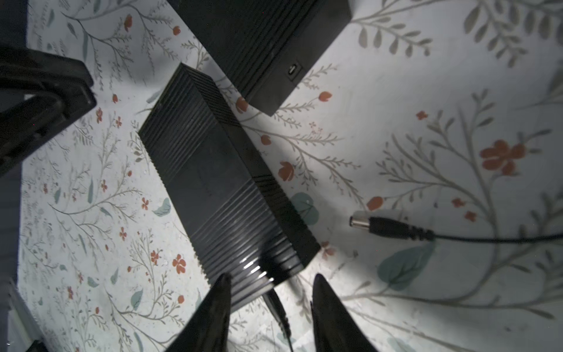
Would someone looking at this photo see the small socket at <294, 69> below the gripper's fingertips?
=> no
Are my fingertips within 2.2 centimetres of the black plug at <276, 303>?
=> no
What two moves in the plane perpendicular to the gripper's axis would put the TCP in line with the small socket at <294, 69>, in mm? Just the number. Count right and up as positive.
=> [+14, +85]
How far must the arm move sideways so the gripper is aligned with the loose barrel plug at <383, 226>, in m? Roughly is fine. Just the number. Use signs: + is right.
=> +0.06
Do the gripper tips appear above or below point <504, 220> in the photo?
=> below
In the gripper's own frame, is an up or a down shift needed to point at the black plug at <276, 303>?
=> down
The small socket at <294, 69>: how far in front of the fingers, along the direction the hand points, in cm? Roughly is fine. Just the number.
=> 6
